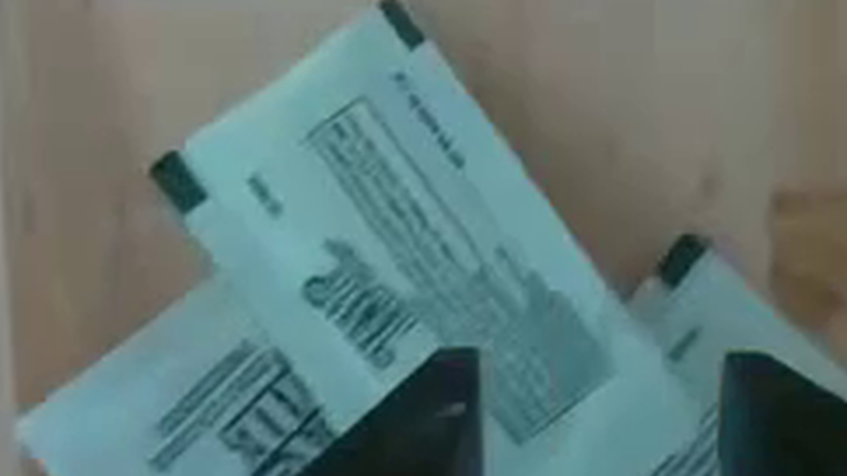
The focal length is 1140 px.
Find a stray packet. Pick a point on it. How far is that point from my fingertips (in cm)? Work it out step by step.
Where the fingertips would meet: at (608, 400), depth ~ 11.0 cm
Stray packet: at (365, 211), depth ~ 12.9 cm
Ahead = object depth - fingertip depth = 12.9 - 11.0 = 1.9 cm
Right of the fingertips ~ -2.6 cm
Down from the fingertips ~ -1.8 cm
Total distance = sqrt(ahead**2 + right**2 + down**2) = sqrt(1.9**2 + (-2.6)**2 + (-1.8)**2) = 3.7 cm
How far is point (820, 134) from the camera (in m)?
0.140
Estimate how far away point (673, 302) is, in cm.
13.7
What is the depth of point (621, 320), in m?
0.131
